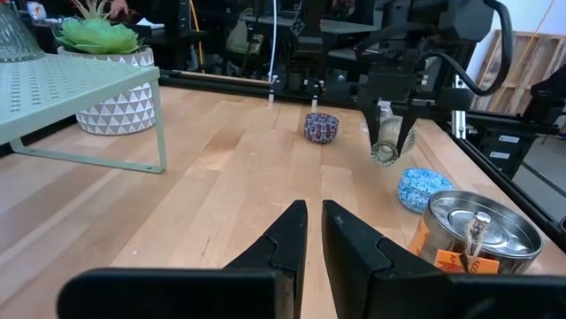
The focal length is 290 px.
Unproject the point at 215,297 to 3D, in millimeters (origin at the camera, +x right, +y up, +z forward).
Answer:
(-9, -17, 35)

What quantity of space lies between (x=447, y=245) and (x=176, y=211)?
0.899ft

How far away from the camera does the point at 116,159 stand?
415 mm

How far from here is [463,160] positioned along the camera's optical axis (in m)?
0.529

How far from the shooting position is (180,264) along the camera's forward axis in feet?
0.875

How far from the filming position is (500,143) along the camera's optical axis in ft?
2.359

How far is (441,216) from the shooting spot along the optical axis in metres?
0.225

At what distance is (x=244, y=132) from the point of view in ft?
1.789

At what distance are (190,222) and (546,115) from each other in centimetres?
85.3

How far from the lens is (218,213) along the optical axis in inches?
13.18

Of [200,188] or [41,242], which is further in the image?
[200,188]

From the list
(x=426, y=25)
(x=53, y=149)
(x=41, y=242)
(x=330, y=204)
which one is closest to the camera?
(x=330, y=204)

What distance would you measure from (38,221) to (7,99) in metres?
0.149

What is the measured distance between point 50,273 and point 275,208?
0.223 m

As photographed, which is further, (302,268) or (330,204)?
(330,204)

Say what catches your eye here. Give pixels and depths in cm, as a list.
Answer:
- purple holder (322, 127): 50.9 cm

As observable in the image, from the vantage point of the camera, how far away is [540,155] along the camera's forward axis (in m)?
2.991

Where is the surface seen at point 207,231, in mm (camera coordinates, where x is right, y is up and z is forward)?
(-84, -74, 307)
